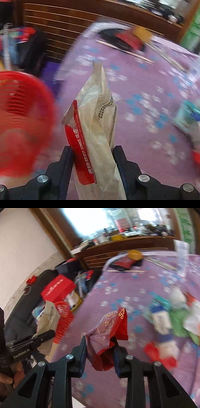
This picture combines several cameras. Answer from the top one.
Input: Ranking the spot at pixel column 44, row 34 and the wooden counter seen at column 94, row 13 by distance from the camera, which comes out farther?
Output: the spot at pixel column 44, row 34
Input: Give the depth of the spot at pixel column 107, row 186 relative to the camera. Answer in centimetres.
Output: 7.4 cm
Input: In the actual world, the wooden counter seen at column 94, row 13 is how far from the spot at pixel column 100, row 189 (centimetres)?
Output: 92.9 cm
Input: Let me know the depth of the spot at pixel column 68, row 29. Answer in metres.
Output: 0.906 m
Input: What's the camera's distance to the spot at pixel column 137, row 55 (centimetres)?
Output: 48.5 cm
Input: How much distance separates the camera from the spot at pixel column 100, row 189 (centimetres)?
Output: 7.6 cm
